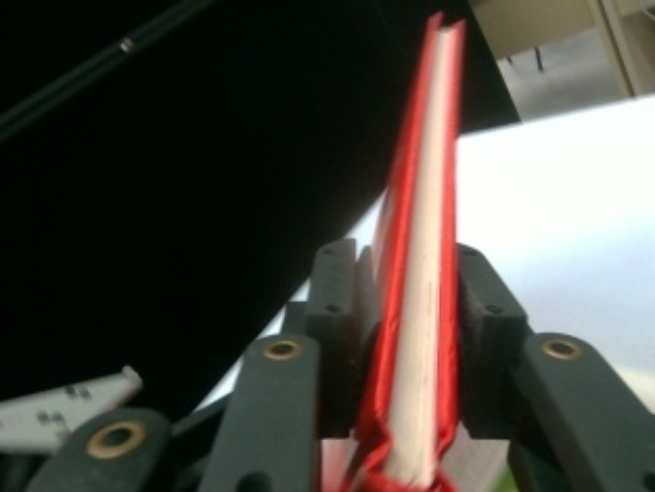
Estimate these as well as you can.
Between the surface at (227,243) and the surface at (80,260), the nearer to the camera turns out to be the surface at (80,260).
The surface at (258,281) and the surface at (227,243) are 13.6 cm apart.
Comparing the surface at (258,281) with the surface at (105,126), the object at greater depth is the surface at (258,281).
Measured from the camera, the farther of the surface at (635,323) and the surface at (97,91) is the surface at (97,91).
The distance between the camera and the surface at (574,342) comes out to 6.8 cm.
